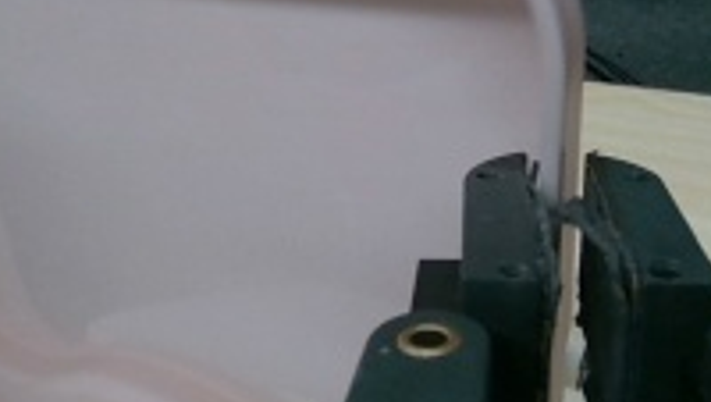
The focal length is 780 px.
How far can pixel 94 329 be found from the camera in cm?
23.7

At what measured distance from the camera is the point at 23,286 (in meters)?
0.25

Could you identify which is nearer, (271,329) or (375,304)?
(375,304)

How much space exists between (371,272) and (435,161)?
0.04m

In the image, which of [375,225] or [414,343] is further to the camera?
[375,225]

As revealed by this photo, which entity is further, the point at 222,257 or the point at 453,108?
the point at 222,257

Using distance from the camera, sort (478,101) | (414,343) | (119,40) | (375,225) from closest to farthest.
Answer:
1. (414,343)
2. (478,101)
3. (375,225)
4. (119,40)

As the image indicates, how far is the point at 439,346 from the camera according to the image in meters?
0.07

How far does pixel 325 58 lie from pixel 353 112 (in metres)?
0.01

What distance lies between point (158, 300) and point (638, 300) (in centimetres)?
16.6

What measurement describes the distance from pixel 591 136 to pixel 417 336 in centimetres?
40.1

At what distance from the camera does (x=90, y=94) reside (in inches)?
7.95

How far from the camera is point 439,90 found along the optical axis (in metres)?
0.14

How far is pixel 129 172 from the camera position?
20.5 centimetres

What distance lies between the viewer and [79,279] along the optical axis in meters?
0.23

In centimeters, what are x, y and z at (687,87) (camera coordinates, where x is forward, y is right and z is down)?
(139.9, 63.8, -21.9)

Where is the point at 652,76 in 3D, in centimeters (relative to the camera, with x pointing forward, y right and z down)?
(145.3, 58.8, -24.7)

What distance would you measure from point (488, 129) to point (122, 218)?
0.11 m

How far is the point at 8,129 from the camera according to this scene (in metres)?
0.22

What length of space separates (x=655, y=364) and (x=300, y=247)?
11.7cm

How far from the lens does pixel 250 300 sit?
0.20 m

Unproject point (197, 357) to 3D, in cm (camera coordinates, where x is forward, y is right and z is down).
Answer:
(21.7, -4.0, 4.1)

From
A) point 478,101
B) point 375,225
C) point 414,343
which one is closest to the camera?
point 414,343
